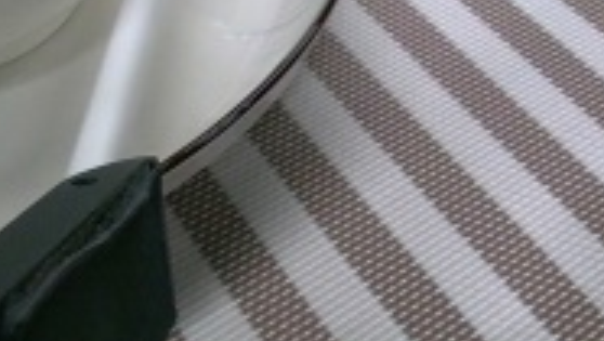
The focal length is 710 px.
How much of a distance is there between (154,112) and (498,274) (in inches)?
3.30

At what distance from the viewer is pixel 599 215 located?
5.61 inches

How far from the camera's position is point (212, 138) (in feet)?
0.397

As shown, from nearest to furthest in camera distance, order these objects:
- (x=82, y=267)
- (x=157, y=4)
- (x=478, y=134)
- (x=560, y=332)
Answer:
(x=82, y=267), (x=560, y=332), (x=478, y=134), (x=157, y=4)

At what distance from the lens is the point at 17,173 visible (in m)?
0.160

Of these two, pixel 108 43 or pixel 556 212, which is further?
pixel 108 43

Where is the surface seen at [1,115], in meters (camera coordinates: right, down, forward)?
(-0.066, -0.012, 0.169)

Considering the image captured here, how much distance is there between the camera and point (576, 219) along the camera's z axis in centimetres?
14.2

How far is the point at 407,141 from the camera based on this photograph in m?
0.158

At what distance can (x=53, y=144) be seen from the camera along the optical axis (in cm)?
16.3

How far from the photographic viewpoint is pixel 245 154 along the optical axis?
16.0cm

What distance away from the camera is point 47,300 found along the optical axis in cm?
7.2

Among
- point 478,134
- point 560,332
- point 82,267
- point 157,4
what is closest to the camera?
point 82,267

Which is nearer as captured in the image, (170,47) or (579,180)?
(579,180)

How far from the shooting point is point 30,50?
0.580 ft

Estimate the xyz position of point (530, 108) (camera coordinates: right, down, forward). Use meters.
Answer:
(0.054, -0.015, 0.160)

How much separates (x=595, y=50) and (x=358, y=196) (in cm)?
7.4

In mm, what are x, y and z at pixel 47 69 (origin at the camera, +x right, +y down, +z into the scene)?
(-58, -23, 175)

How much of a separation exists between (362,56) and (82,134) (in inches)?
2.60

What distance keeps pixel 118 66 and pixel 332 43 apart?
5.0cm

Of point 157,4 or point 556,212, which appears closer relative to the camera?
point 556,212

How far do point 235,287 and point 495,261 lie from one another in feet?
0.171

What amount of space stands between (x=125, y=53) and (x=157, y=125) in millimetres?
20
